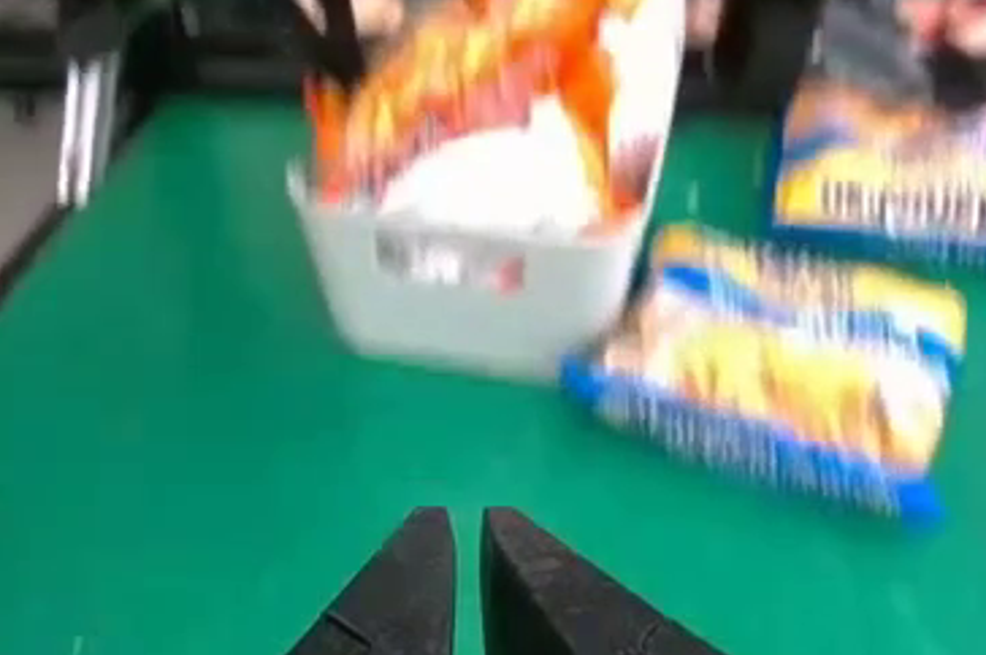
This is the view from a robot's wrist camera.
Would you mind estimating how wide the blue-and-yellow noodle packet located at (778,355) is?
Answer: 4.4 inches.
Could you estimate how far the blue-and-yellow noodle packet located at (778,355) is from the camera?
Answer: 12.7 inches.
